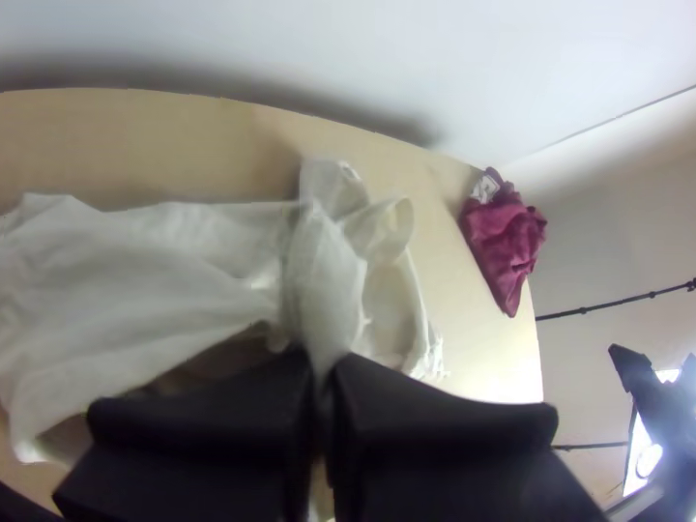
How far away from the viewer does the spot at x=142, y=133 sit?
0.228 meters
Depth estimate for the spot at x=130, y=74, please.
0.309 meters
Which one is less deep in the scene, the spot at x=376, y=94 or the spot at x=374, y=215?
the spot at x=374, y=215
